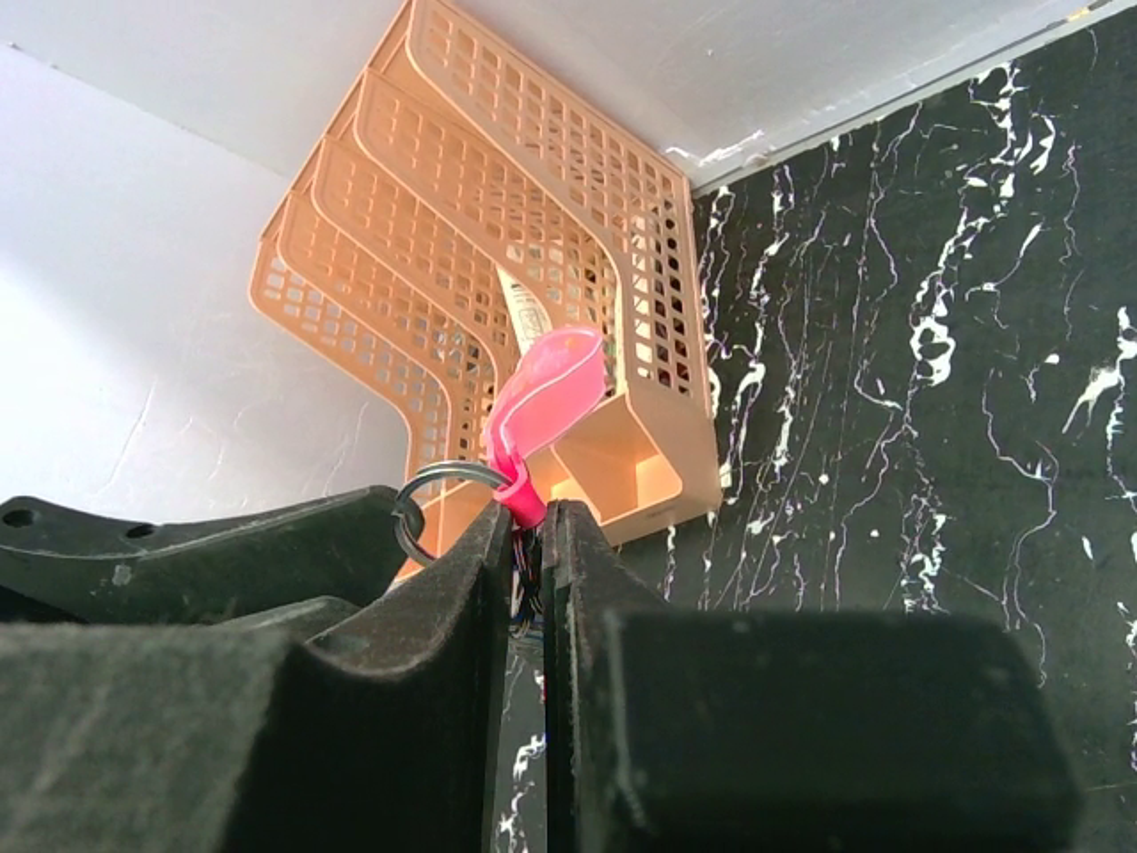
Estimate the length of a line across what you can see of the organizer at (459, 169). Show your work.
Actual size ≈ 38.1 cm
Edges: (407, 465), (642, 144)
Size in pixels = √((642 - 407)² + (465 - 144)²) = 398 px
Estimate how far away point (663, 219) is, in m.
0.583
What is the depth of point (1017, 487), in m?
0.344
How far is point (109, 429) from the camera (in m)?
0.658
